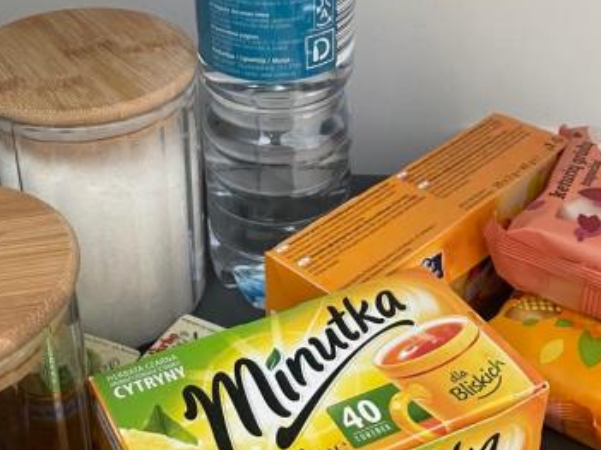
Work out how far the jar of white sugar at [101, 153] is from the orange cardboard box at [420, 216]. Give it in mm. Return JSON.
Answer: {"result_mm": 119}
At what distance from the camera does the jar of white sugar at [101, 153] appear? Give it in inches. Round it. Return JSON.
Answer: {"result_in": 22}
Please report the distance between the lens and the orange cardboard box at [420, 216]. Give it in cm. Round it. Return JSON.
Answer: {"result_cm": 58}
